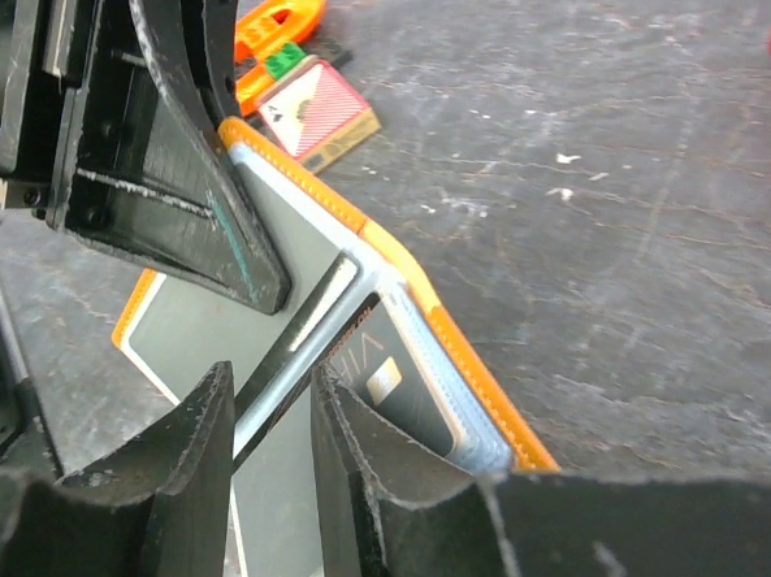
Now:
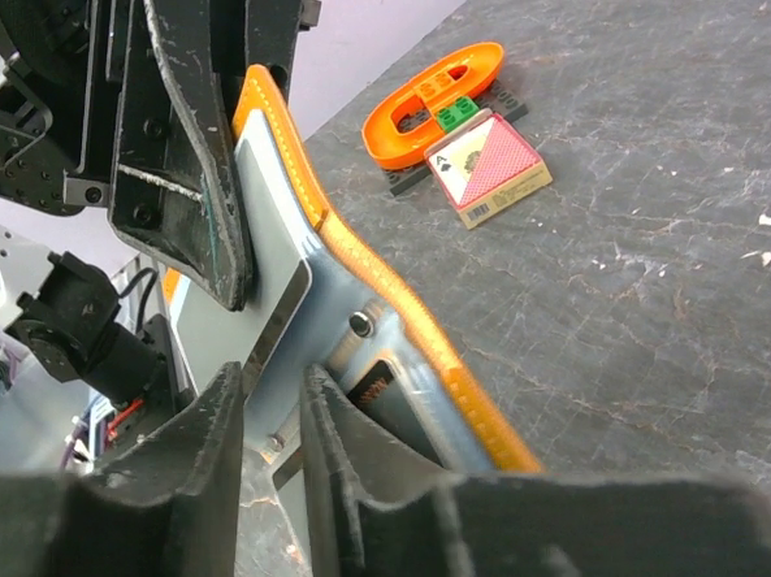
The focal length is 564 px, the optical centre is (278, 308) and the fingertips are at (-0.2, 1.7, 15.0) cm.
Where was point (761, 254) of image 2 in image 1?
[561, 190]
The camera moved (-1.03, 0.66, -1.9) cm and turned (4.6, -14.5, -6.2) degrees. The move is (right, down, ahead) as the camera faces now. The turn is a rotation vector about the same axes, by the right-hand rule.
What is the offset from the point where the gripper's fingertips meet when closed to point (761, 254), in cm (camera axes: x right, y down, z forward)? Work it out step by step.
Same point in image 1: (561, 190)
Lens distortion: small, but there's too little parallax to triangulate reliably
Depth by eye ~ 27.0 cm
Right of the camera ~ 23.4 cm
Down from the camera ~ -2.6 cm
From the fingertips = (right, down, depth) - fingertips = (23.4, -2.6, 27.0) - (-0.2, 1.7, 15.0) = (23.6, -4.3, 12.0) cm
If I closed now, would that point be between the fingertips? no
